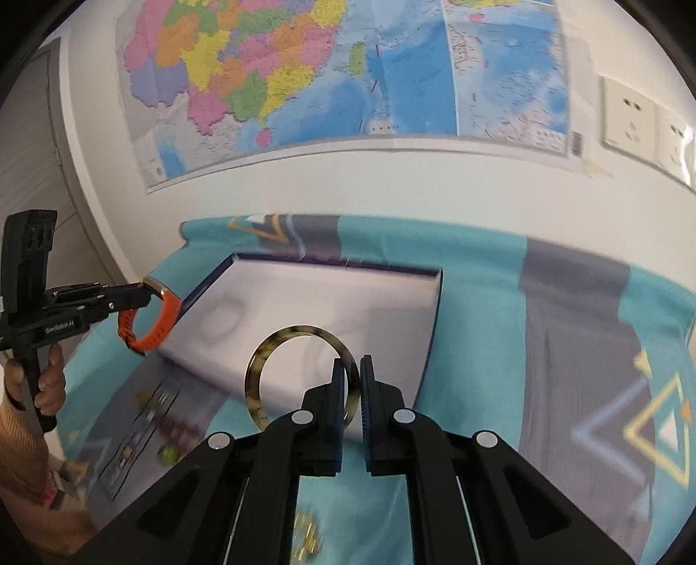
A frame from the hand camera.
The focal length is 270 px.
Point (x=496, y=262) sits 289 mm from the camera.
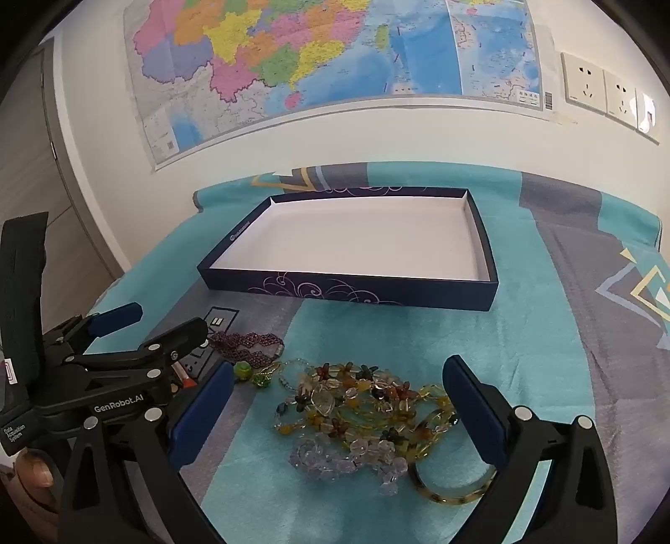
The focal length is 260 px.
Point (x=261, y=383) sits 172 mm from the camera.
